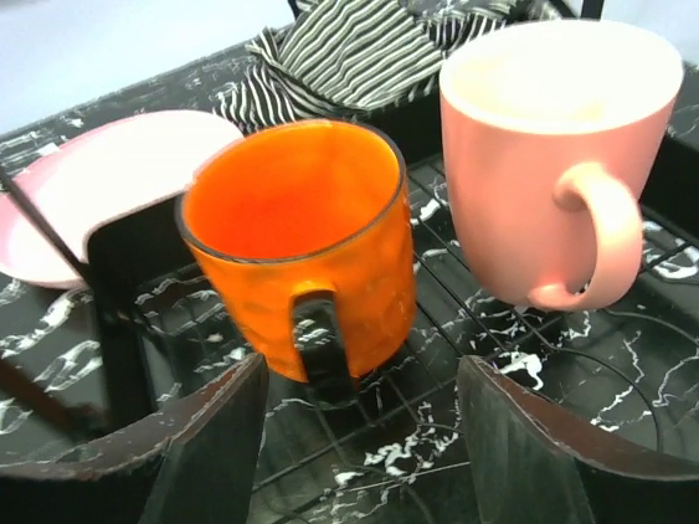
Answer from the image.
Q: What's the sideways direction that gets the gripper clear of the pink plate at <129, 164>?
A: right
Q: In camera terms, the target is the orange cup at <294, 217>: what left/right, up/down and forward/back move should the pink plate at <129, 164> make to get there? (Unit: cm) Use signs: + is right and up and forward.
A: +17.1, -8.0, -19.1
Q: Left or right: which way does the cream-pink mug travel to reach the orange cup in this shot?
A: left
Q: Camera-relative depth: does the pink plate at <129, 164> move closer or farther to get to the cream-pink mug?
A: closer
Q: To bring the cream-pink mug over to the orange cup, does the robot need to move it down or up in the image?
A: down
